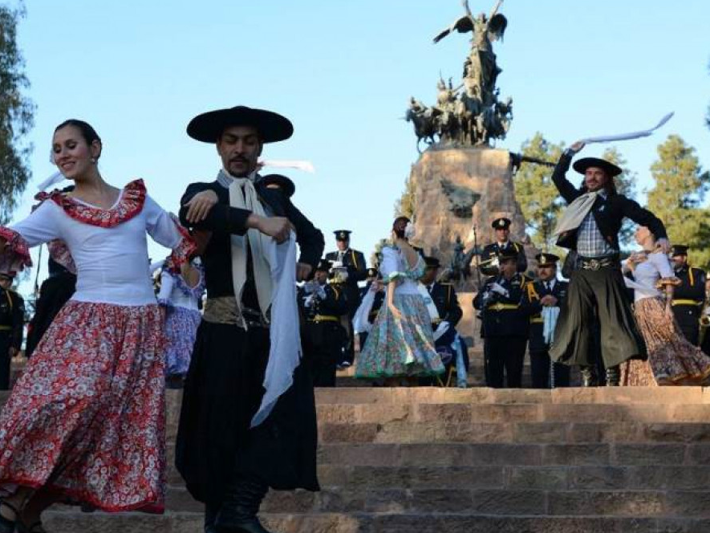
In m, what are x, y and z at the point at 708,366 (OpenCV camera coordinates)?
(3.40, 0.96, 14.52)

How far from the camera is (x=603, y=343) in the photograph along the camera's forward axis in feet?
42.1

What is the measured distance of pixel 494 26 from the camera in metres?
46.2

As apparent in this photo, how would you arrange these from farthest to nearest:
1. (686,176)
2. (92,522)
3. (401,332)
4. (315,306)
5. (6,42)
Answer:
1. (686,176)
2. (6,42)
3. (315,306)
4. (401,332)
5. (92,522)

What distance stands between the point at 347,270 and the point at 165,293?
5841 millimetres

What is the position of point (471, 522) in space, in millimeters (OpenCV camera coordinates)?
(684, 1508, 8870)

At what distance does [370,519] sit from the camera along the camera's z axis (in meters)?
8.82

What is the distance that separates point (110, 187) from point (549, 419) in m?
5.43

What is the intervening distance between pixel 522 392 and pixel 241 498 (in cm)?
628

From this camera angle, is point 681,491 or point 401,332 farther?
point 401,332

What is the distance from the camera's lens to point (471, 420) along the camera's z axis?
11.3 metres

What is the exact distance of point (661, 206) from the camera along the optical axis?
61.6 metres

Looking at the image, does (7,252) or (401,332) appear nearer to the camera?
(7,252)

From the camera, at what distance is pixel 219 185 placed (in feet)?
22.5

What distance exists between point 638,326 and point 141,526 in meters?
6.04

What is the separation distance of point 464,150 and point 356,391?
30.2 metres

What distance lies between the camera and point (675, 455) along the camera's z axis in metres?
10.2

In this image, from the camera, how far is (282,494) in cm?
946

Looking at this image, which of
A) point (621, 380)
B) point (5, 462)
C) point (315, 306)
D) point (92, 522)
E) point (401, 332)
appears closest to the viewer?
point (5, 462)

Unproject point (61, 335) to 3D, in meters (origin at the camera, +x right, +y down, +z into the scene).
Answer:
(-1.24, 0.29, 6.36)

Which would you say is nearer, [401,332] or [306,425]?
[306,425]

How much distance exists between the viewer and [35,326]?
36.3 feet

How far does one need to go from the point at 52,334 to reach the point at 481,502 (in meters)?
3.86
